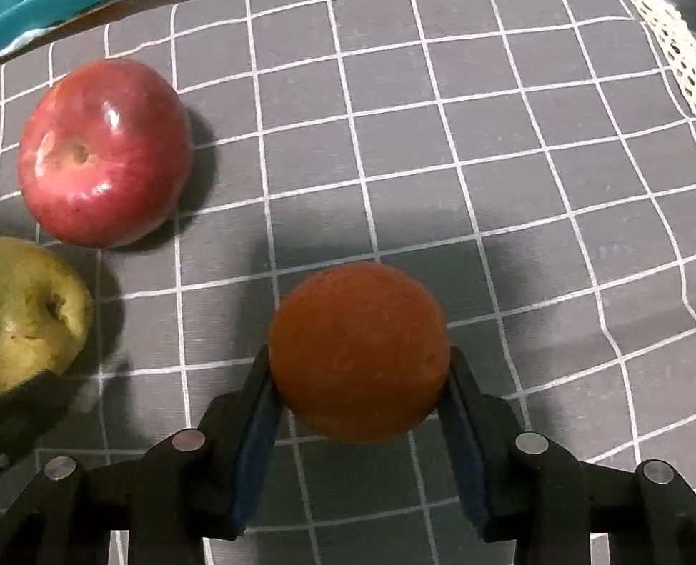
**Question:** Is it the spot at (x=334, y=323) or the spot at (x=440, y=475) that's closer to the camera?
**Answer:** The spot at (x=334, y=323)

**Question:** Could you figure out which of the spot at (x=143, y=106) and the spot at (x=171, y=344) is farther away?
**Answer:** The spot at (x=171, y=344)

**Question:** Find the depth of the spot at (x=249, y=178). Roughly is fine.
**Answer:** Approximately 0.18 m

